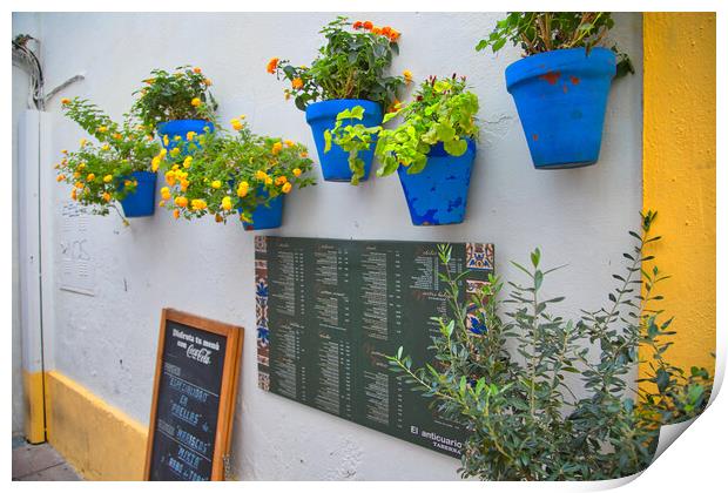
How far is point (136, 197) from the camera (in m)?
2.766
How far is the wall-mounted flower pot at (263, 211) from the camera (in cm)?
201.4
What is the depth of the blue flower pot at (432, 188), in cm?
140.0
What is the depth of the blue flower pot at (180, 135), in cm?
225.4
